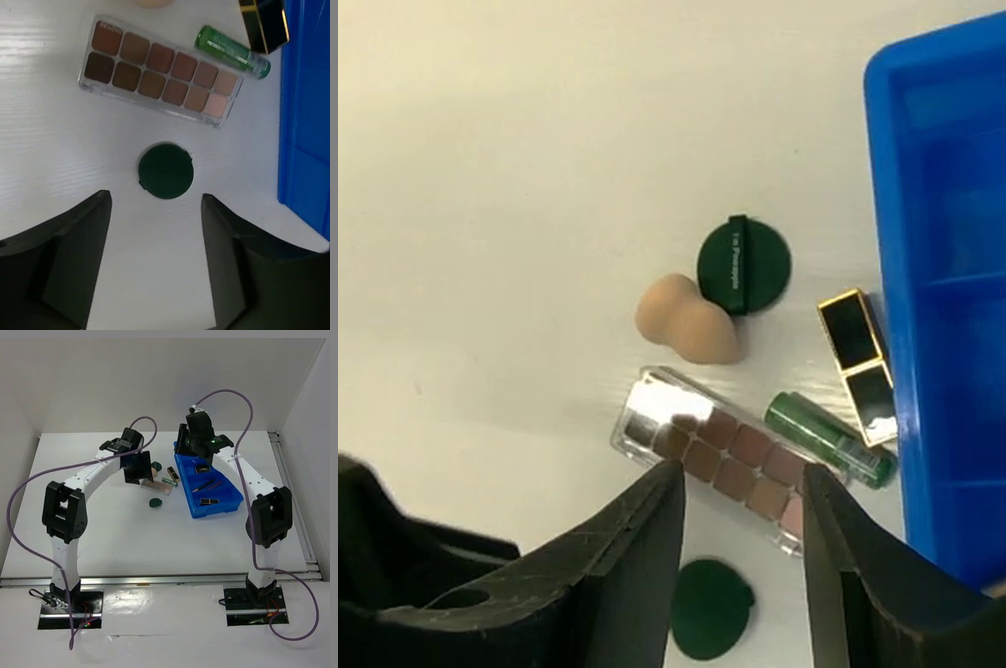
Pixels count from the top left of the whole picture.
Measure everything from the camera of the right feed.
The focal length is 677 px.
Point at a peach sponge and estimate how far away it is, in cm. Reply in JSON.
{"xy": [689, 318], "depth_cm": 34.3}
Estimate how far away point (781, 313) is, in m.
0.359
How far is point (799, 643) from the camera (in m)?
0.353
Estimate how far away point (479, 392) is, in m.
0.427
